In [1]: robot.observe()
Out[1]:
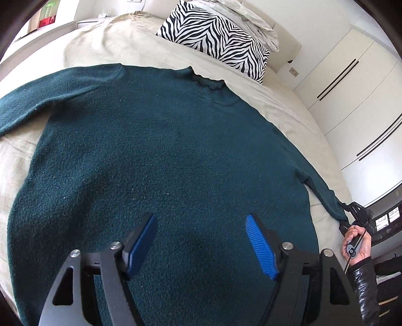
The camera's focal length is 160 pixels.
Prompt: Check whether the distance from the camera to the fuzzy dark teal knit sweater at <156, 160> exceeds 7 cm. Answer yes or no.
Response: yes

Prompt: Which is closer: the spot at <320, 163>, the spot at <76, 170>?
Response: the spot at <76, 170>

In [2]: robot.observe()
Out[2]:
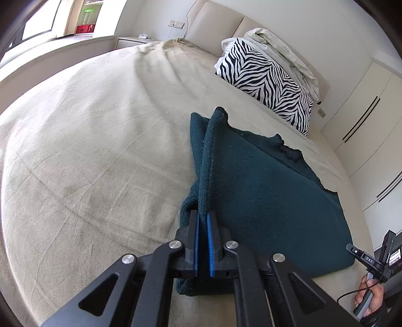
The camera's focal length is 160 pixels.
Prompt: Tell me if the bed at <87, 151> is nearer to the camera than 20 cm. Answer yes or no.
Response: yes

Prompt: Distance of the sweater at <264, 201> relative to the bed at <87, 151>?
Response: about 20 cm

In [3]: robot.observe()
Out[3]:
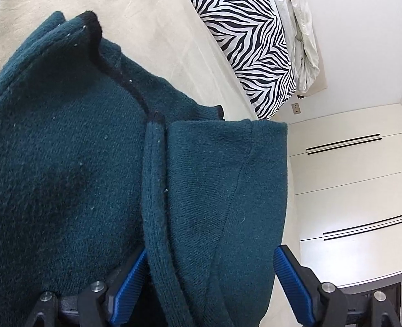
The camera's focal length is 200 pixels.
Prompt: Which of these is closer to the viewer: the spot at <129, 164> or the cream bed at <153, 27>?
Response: the spot at <129, 164>

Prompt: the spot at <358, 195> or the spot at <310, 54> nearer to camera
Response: the spot at <310, 54>

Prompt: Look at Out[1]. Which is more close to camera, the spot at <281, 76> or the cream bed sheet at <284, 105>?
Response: the cream bed sheet at <284, 105>

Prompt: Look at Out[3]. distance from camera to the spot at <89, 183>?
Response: about 9 cm

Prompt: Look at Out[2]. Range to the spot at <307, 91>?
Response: about 72 cm

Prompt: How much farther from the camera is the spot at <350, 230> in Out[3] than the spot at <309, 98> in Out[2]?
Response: 78 cm

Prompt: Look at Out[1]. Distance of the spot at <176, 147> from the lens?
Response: about 19 cm

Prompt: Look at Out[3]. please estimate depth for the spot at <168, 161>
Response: about 13 cm

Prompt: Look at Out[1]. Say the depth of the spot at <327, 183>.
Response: about 44 cm

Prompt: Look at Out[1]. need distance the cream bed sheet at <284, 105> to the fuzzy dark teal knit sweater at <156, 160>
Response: about 69 cm

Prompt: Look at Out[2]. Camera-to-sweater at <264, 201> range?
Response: about 18 cm

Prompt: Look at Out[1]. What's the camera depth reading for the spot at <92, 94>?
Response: about 16 cm

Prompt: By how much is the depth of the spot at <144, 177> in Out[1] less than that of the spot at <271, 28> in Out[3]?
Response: 39 cm

